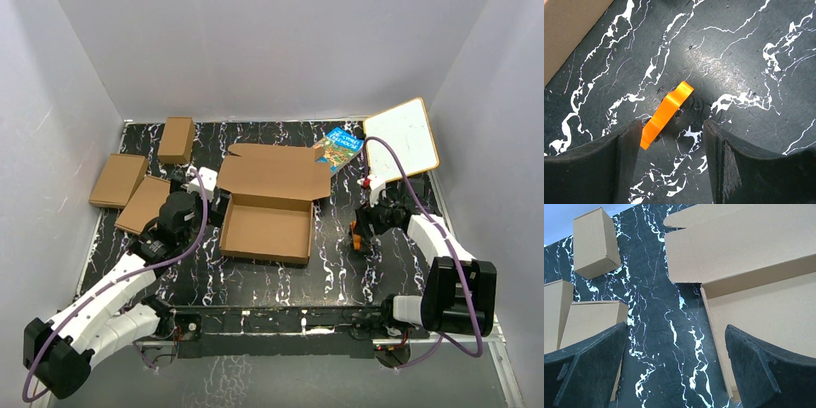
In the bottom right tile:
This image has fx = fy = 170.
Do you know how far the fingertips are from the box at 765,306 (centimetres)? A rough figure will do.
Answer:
The fingertips are 24 centimeters from the box at 765,306.
